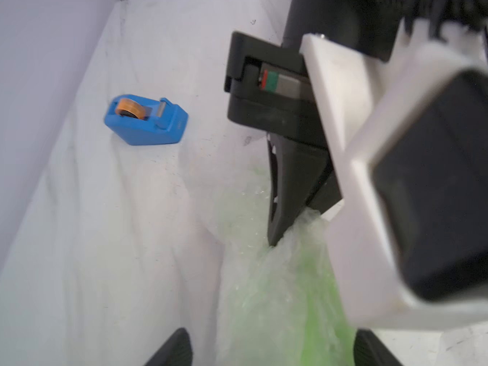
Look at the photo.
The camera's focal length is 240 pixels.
Input: What 3D move, in the hand's own frame, puts the fingertips on the blue tape dispenser? Answer in centimeters. Roughly is fine. Digits only. Use signs: + is right and up and forward.
Output: [-19, +3, +31]
